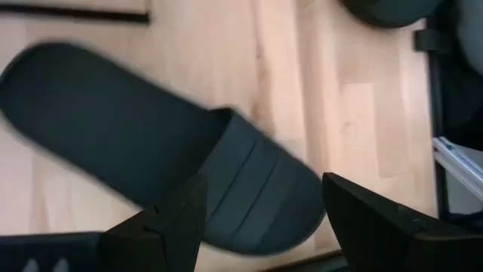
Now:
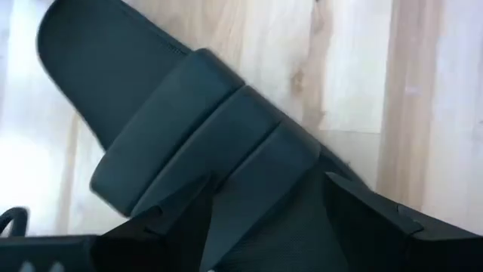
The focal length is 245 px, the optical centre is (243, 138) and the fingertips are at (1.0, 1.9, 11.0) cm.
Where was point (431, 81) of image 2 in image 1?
[321, 104]
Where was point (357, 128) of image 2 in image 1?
[294, 137]
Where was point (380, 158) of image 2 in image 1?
[307, 152]
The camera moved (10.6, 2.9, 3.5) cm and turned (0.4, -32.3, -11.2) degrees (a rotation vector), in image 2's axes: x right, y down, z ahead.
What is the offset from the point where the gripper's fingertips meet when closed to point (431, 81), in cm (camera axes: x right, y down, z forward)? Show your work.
In image 1: (321, 104)
Lens distortion: small
Without the rotation = (321, 104) rotated by (-0.4, 32.3, 11.2) degrees = (543, 131)
Parallax in x = 543 - 431 = 112 px
Pixels from centre = 543 - 243 = 300 px
Depth = (focal length × move right - pixels from centre × move ahead) / parallax = (245 × 10.6 - 300 × 3.5) / 112 = (2597 - 1050) / 112 = 1547 / 112 = 13.8 cm
Right of the camera = (x - centre x) × depth / focal length = (431 - 243) × 13.8 / 245 = 10.6 cm
Down from the camera = (y - centre y) × depth / focal length = (81 - 138) × 13.8 / 245 = -3.2 cm
From the fingertips = (right, down, depth) - fingertips = (10.6, -3.2, 13.8) - (1.0, 1.9, 11.0) = (9.6, -5.1, 2.8) cm
Between the fingers? no
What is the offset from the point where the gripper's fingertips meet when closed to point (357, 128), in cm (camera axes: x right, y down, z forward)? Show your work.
In image 1: (294, 137)
Lens distortion: small
Without the rotation = (294, 137) rotated by (-0.4, 32.3, 11.2) degrees = (477, 169)
Parallax in x = 477 - 357 = 120 px
Pixels from centre = 477 - 243 = 234 px
Depth = (focal length × move right - pixels from centre × move ahead) / parallax = (245 × 10.6 - 234 × 3.5) / 120 = (2597 - 819) / 120 = 1778 / 120 = 14.8 cm
Right of the camera = (x - centre x) × depth / focal length = (357 - 243) × 14.8 / 245 = 6.9 cm
Down from the camera = (y - centre y) × depth / focal length = (128 - 138) × 14.8 / 245 = -0.6 cm
From the fingertips = (right, down, depth) - fingertips = (6.9, -0.6, 14.8) - (1.0, 1.9, 11.0) = (5.9, -2.5, 3.8) cm
Between the fingers? no
